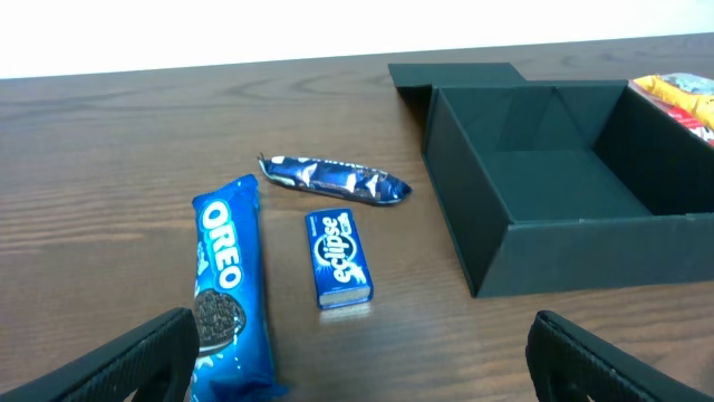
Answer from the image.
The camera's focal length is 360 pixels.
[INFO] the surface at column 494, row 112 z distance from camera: 0.357 m
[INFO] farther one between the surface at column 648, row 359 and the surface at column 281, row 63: the surface at column 281, row 63
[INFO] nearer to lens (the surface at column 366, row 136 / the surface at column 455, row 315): the surface at column 455, row 315
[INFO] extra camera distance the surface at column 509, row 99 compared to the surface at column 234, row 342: 0.152 m
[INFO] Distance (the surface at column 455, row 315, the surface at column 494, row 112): 0.207 m
